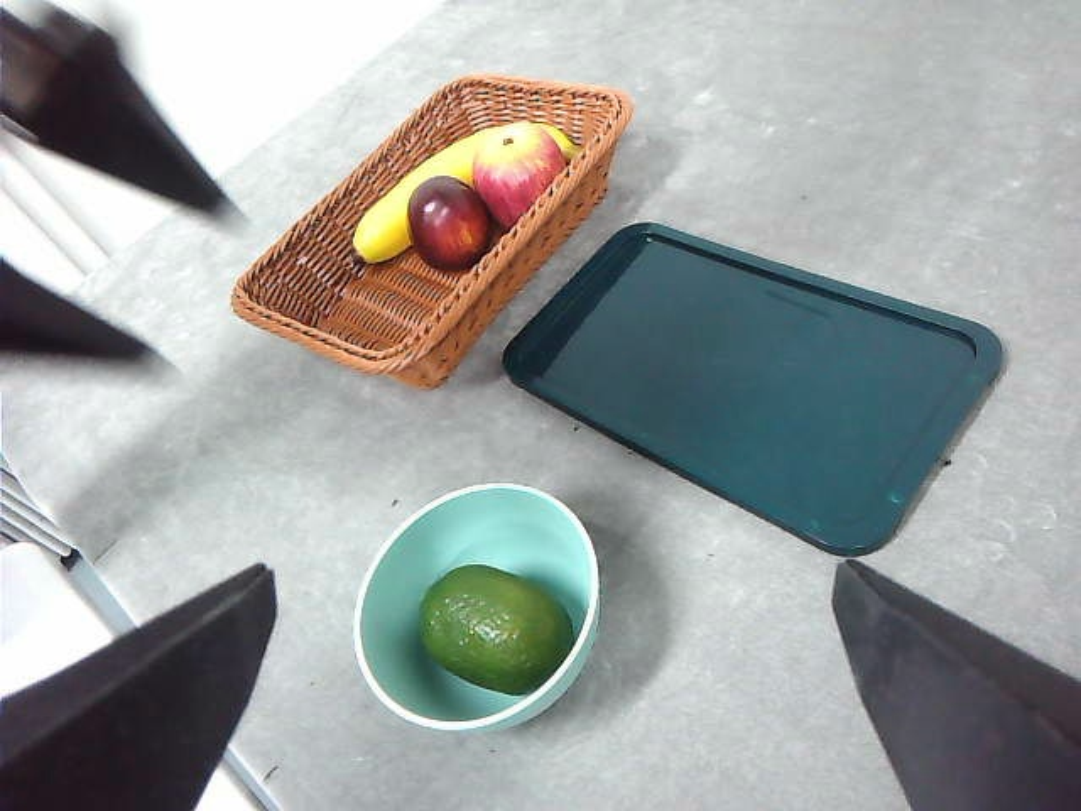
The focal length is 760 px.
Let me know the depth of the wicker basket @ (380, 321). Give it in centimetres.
56.5 centimetres.

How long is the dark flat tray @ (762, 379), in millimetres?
It comes to about 269 millimetres.

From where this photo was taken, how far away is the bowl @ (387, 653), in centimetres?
Its depth is about 35.7 centimetres.

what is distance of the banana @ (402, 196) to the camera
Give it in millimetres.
Depth: 579 millimetres.

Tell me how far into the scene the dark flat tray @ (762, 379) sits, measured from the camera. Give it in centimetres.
It's 44.7 centimetres away.

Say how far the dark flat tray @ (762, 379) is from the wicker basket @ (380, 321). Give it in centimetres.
My estimate is 28.1 centimetres.

